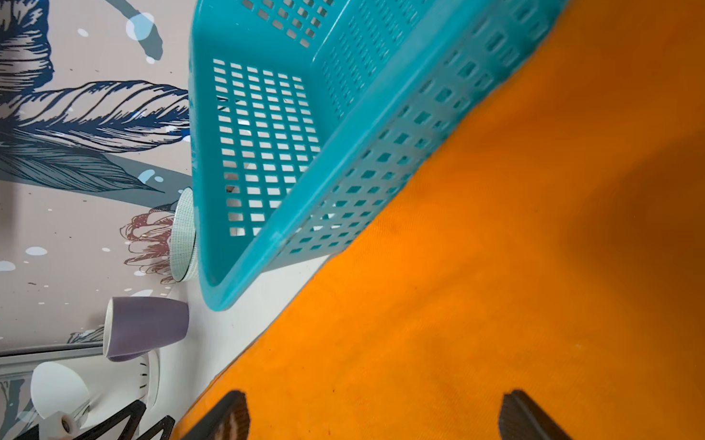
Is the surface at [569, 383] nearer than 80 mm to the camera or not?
no
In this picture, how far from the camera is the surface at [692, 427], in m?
approx. 0.102 m
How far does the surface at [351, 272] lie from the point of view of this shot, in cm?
approx. 24.3 cm
